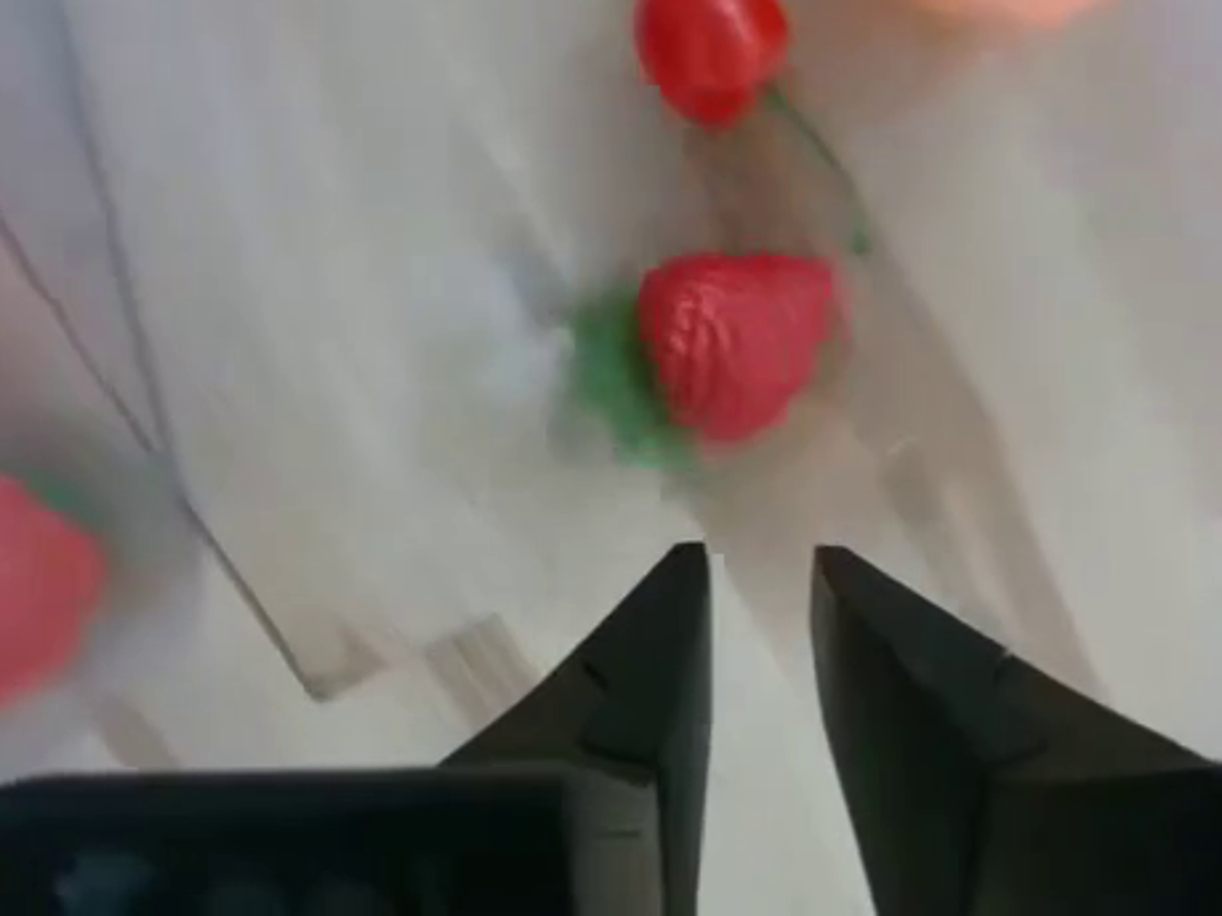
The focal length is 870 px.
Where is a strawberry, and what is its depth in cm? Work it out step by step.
Location: (736, 312)
Edge pixels: (736, 256), (736, 440)
Span in pixels = 440 − 256 = 184 px
Physical span ≈ 3.1 cm
Distance = focal length × physical span / span in pixels = 870 × 3.1 / 184 = 14.7 cm
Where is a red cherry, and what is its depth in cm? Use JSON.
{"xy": [712, 14], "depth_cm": 13.6}
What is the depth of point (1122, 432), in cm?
16.7
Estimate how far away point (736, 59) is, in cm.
14.0
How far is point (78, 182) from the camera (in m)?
0.157
